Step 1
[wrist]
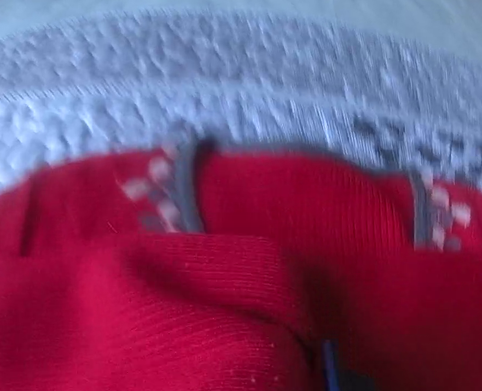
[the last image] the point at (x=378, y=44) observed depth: 32 cm
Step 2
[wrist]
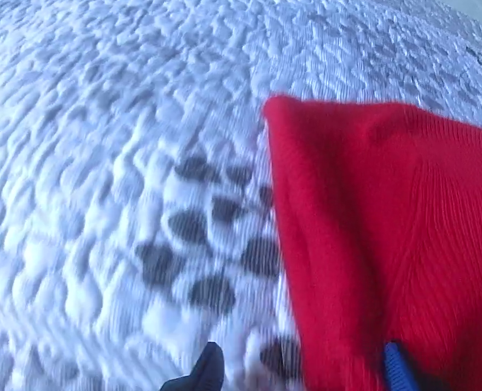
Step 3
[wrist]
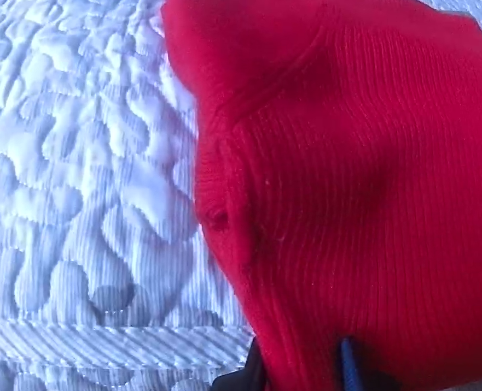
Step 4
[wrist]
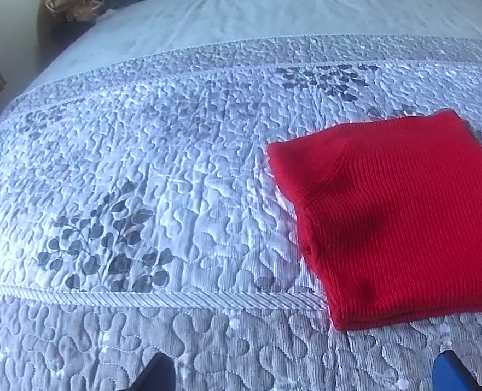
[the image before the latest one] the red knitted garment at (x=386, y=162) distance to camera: 12 cm
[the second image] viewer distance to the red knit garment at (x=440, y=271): 12 cm
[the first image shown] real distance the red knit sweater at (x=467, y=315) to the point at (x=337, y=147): 13 cm
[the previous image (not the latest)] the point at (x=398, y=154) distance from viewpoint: 13 cm
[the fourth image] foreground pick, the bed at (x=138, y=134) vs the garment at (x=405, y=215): the garment
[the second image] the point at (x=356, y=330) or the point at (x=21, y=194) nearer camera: the point at (x=356, y=330)
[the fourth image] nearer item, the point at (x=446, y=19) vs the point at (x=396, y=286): the point at (x=396, y=286)
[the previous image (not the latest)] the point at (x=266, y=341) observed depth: 10 cm
